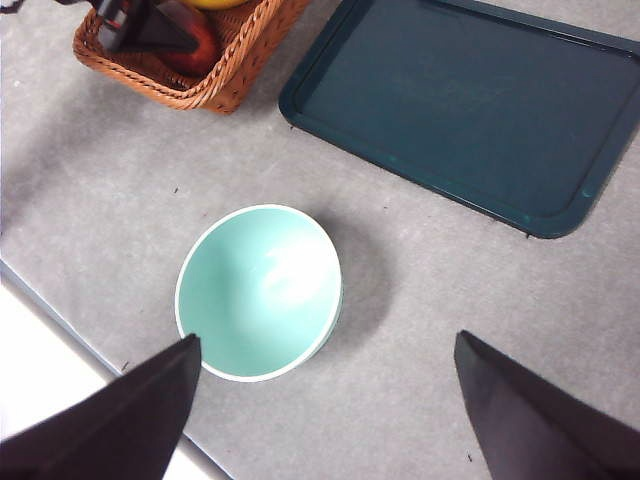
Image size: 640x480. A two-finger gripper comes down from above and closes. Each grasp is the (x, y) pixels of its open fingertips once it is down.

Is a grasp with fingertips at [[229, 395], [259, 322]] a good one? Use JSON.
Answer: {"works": true}

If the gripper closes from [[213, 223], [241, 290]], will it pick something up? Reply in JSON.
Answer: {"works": true}

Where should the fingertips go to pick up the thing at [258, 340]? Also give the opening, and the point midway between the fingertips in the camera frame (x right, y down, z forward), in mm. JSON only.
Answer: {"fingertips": [[292, 249], [312, 209]], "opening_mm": 35, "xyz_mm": [-20, -7, 345]}

